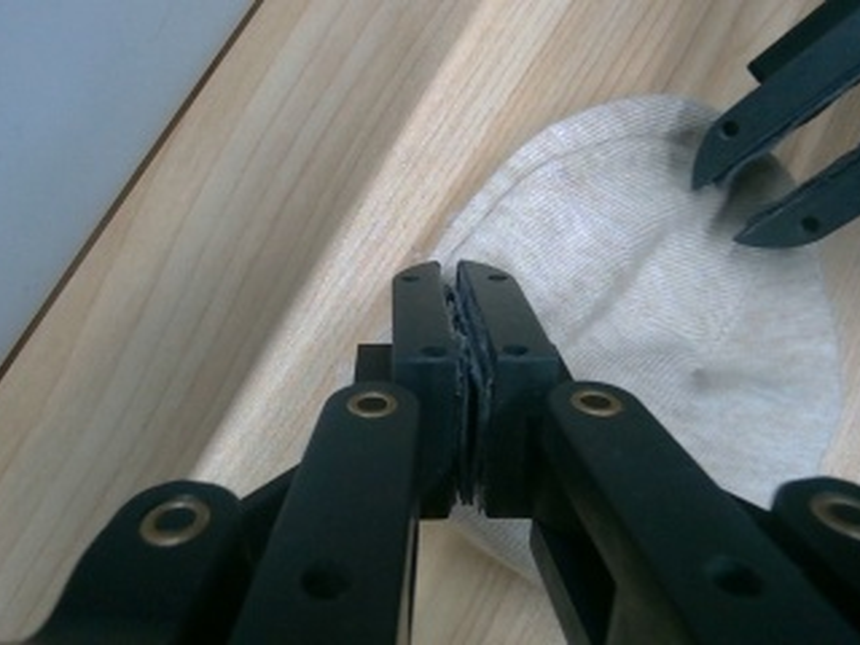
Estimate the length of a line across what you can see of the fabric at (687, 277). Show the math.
Physical span ≈ 7.2 cm
Edges: (523, 148), (840, 398)
Span in pixels = sqrt((840 - 523)^2 + (398 - 148)^2) = 404 px
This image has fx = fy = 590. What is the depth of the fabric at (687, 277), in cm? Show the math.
Depth = focal length * physical span / span in pixels = 590 * 7.2 / 404 = 10.5 cm
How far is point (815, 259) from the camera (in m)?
0.11
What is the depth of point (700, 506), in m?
0.05
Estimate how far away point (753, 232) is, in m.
0.10
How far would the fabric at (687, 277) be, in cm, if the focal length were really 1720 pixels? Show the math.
Depth = focal length * physical span / span in pixels = 1720 * 7.2 / 404 = 30.7 cm
